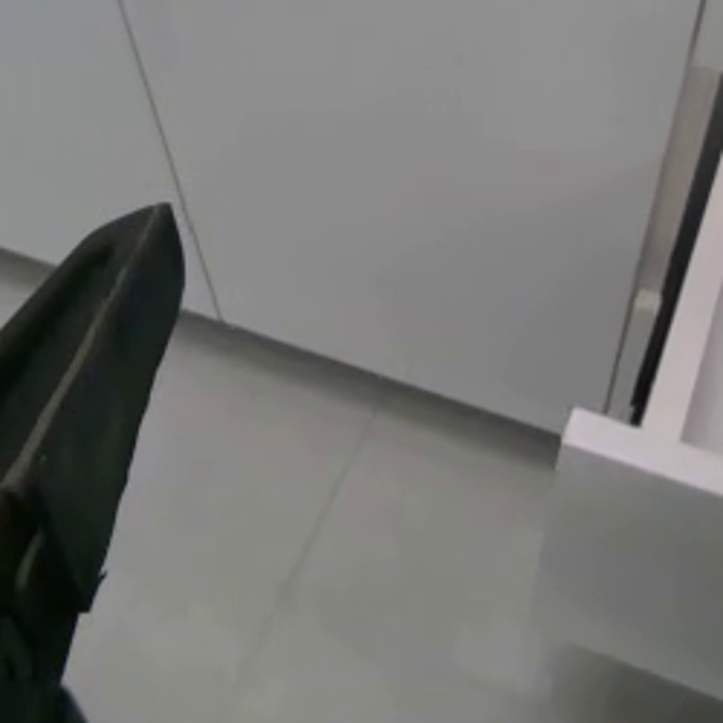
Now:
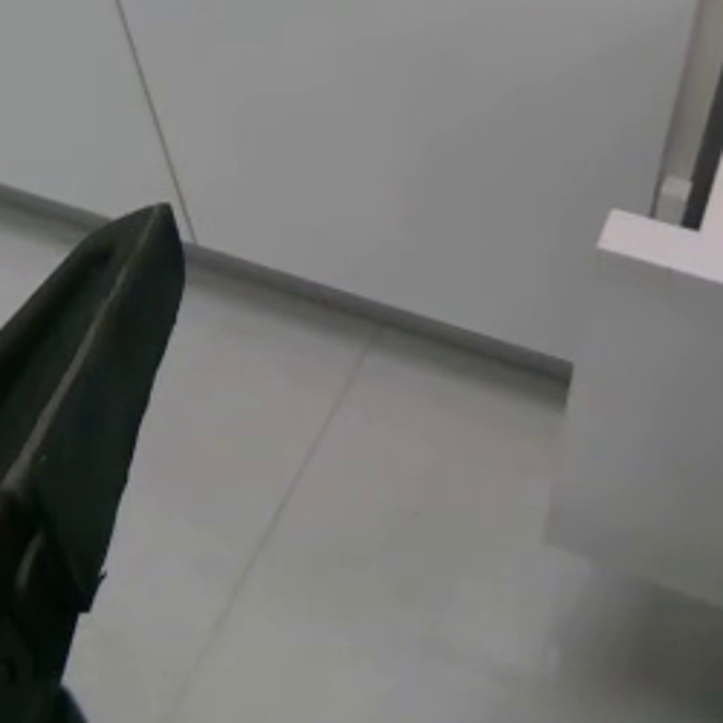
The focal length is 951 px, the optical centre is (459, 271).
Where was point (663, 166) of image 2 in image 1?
[637, 281]
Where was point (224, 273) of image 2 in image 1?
[240, 337]
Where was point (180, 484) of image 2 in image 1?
[208, 537]
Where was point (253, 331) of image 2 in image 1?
[271, 393]
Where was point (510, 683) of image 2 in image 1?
[502, 720]
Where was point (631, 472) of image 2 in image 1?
[595, 586]
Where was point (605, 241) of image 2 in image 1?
[568, 438]
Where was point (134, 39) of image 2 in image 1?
[171, 157]
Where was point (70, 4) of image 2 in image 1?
[115, 126]
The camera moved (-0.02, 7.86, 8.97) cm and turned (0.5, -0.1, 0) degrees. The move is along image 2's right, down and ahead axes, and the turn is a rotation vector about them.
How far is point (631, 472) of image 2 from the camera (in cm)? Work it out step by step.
Same point in image 1: (595, 586)
Lens distortion: small
Without the rotation = (595, 586) rotated by (-0.5, 0.1, 0) degrees = (597, 595)
Parallax in y = 595 - 472 = 123 px
Pixels from centre = 595 - 271 = 324 px
Depth = (focal length × move down - pixels from centre × move ahead) / parallax = (951 × 7.86 - 324 × 8.97) / 123 = (7474.86 - 2906.28) / 123 = 4568.58 / 123 = 37.1 cm
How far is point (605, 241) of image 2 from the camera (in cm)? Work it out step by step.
Same point in image 1: (568, 438)
Lens distortion: small
Without the rotation = (568, 438) rotated by (-0.5, 0.1, 0) degrees = (570, 447)
Parallax in y = 447 - 241 = 206 px
Pixels from centre = 447 - 271 = 176 px
Depth = (focal length × move down - pixels from centre × move ahead) / parallax = (951 × 7.86 - 176 × 8.97) / 206 = (7474.86 - 1578.72) / 206 = 5896.14 / 206 = 28.6 cm
